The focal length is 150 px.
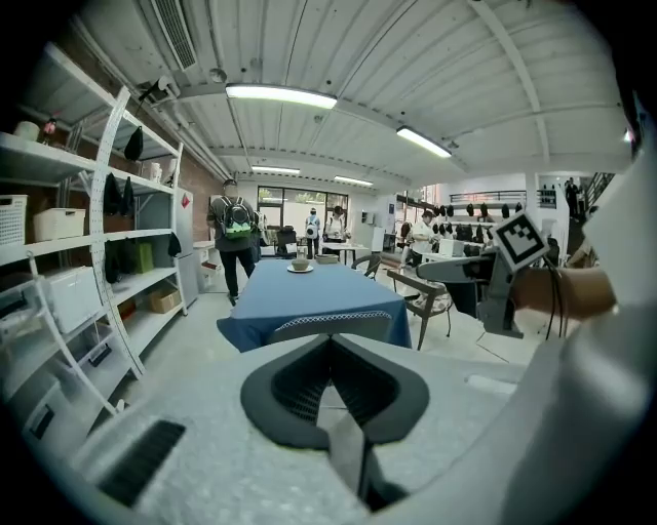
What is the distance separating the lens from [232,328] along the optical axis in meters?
0.39

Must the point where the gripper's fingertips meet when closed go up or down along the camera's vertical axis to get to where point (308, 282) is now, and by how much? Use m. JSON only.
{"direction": "down", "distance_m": 0.057}

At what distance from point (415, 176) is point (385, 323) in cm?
515.5

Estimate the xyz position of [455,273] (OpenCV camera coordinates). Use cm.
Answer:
(17.7, 2.0, 18.2)

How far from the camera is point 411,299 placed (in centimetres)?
158.0

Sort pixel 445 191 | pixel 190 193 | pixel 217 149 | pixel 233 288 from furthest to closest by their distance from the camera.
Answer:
pixel 445 191 > pixel 217 149 > pixel 233 288 > pixel 190 193

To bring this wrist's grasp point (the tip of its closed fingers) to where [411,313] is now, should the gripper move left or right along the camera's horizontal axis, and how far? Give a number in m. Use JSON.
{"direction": "right", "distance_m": 1.114}

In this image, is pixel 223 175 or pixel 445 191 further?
pixel 445 191

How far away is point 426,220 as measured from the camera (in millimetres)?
2621

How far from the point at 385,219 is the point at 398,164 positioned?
2721mm

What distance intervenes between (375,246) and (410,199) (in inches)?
90.85

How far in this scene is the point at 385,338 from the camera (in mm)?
436

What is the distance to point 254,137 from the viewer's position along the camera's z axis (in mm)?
2524

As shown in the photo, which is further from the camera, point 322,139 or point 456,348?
point 322,139

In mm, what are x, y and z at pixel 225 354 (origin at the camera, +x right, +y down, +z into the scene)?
(-941, 870, 1123)

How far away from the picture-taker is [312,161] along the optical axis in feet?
11.31

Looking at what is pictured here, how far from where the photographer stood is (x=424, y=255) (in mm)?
2344

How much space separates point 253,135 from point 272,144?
1.592 feet

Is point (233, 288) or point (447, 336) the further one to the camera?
point (233, 288)

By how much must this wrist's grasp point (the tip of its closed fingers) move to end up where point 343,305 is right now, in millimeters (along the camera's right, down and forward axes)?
(40, 101, 391)

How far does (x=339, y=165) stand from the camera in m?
3.69

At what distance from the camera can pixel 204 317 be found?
1.56 metres

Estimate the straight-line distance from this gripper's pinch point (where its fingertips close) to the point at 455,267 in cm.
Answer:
18.9

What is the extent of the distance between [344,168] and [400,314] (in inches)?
162.62

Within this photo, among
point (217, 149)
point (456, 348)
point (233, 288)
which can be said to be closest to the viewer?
point (456, 348)

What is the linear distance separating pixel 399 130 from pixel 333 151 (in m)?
1.86

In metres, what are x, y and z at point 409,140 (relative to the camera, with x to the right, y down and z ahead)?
(1.538, -2.271, 2.360)
